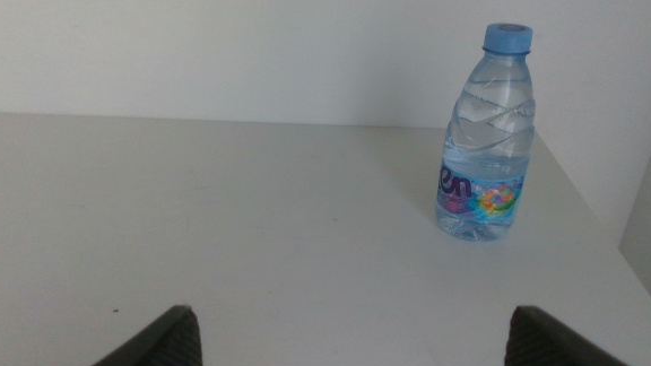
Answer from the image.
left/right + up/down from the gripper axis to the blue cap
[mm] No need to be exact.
right 112; up 56
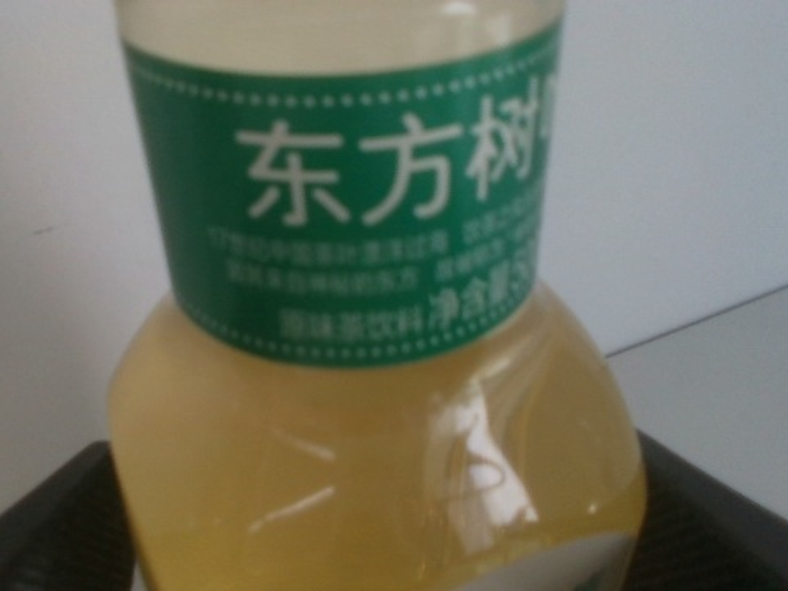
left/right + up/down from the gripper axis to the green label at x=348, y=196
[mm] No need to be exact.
left 1; up 23
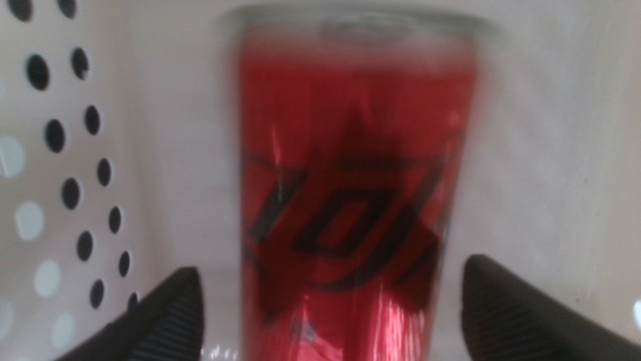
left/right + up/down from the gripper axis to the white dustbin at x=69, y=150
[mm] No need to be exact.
left 76; up 33
